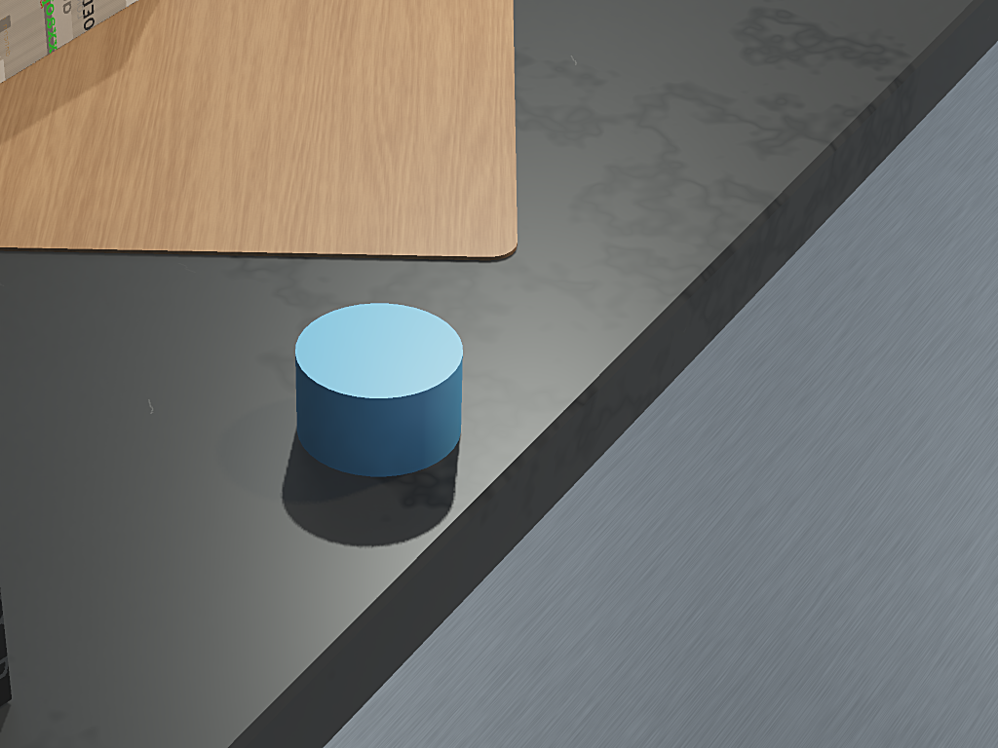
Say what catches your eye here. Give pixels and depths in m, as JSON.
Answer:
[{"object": "cylinder", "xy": [378, 389], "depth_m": 0.675}]

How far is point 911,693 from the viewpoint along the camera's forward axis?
1718mm

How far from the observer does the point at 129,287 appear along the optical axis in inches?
29.69

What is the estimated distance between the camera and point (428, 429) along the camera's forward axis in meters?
0.682

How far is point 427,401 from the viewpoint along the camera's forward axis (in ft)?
2.222

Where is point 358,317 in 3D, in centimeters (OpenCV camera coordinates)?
(-3.7, -1.5, 70.1)

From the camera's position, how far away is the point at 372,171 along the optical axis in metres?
0.807

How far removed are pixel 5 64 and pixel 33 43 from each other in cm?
1.4

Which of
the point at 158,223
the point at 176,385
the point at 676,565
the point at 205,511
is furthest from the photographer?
the point at 676,565

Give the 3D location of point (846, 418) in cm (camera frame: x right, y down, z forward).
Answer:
(25.4, 3.2, 196.2)

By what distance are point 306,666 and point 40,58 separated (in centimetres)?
30.4

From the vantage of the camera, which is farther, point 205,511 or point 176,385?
point 176,385

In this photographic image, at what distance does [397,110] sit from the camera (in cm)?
83.8

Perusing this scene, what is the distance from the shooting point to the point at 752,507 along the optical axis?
73.71 inches

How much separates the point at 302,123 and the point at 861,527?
1.089 meters

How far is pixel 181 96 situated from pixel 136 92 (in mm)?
14

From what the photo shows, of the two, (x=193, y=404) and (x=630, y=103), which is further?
(x=630, y=103)

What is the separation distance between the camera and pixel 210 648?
2.067 ft
